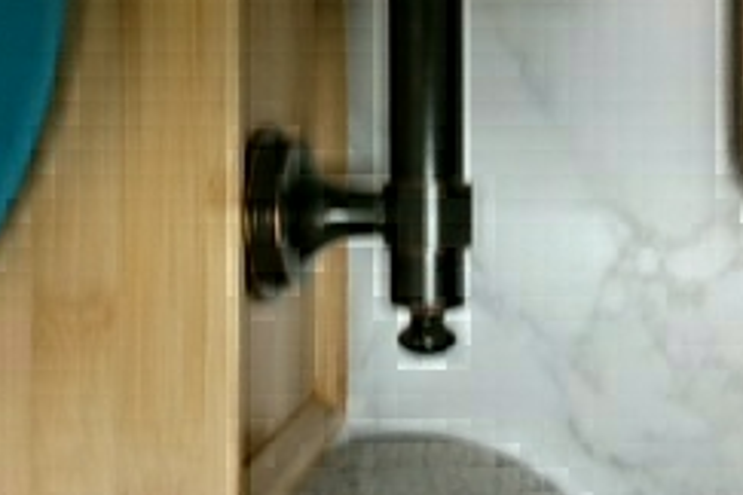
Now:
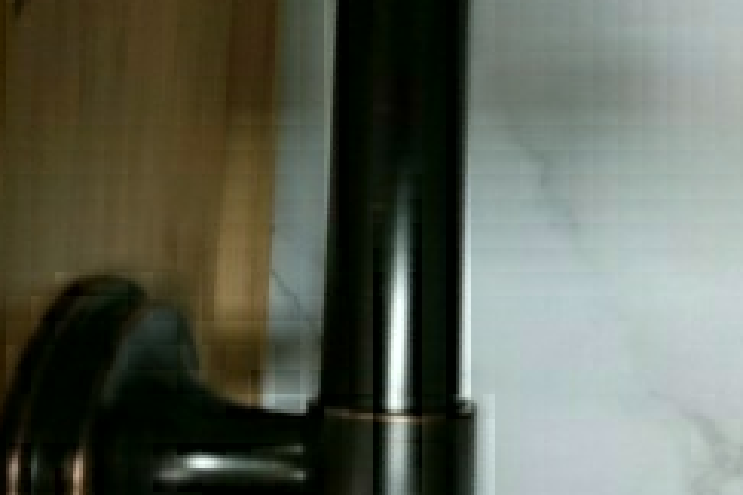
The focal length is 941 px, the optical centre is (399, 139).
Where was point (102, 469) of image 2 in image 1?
[285, 220]
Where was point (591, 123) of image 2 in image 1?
[552, 31]
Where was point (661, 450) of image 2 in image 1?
[601, 236]
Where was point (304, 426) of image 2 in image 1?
[381, 198]
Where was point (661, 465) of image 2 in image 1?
[601, 245]
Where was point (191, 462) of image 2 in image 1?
[330, 214]
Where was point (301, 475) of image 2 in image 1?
[382, 221]
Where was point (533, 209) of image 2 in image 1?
[516, 89]
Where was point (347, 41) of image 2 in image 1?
out of view
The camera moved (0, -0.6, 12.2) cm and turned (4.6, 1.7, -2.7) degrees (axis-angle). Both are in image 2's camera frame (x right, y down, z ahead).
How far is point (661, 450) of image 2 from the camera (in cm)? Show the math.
Match in image 1: (601, 236)
Lens distortion: small
Corrected for the turn = (601, 236) rotated by (-4.6, -1.7, 2.7) degrees = (568, 321)
Disparity in y = 321 - 450 = -129 px
Pixels from centre = 321 - 139 = 182 px
Depth = (focal length × move down - pixels from centre × move ahead) / disparity = (941 × (-0.6) - 182 × 12.2) / (-129) = (-564.6 - 2220.4) / (-129) = -2785 / (-129) = 21.6 cm
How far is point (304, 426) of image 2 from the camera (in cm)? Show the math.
Match in image 1: (381, 198)
Lens distortion: small
Corrected for the turn = (381, 198) rotated by (-4.6, -1.7, 2.7) degrees = (348, 273)
Disparity in y = 273 - 426 = -153 px
Pixels from centre = 273 - 139 = 134 px
Depth = (focal length × move down - pixels from centre × move ahead) / disparity = (941 × (-0.6) - 134 × 12.2) / (-153) = (-564.6 - 1634.8) / (-153) = -2199.4 / (-153) = 14.4 cm
